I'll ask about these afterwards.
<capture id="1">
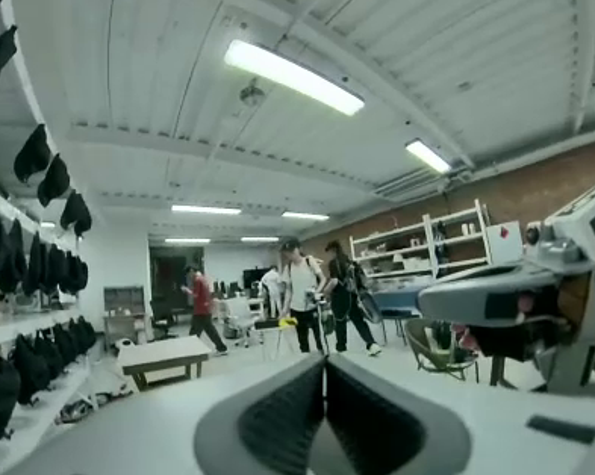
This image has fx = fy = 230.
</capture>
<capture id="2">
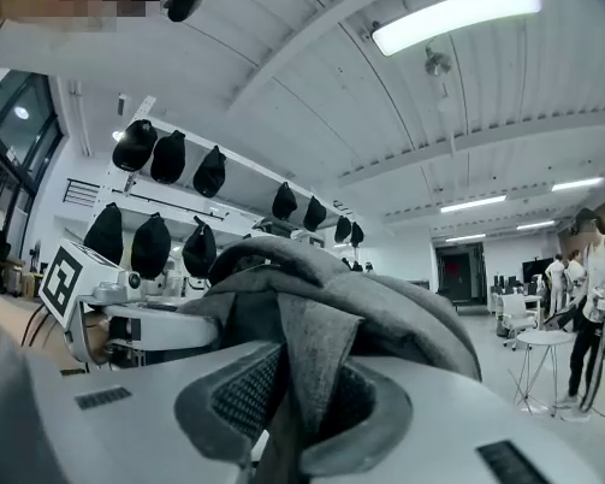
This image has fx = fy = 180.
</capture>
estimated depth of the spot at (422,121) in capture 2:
1.62 metres
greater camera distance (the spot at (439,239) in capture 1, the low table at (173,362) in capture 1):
the spot at (439,239) in capture 1
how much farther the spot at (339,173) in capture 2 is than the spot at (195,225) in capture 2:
2.03 metres
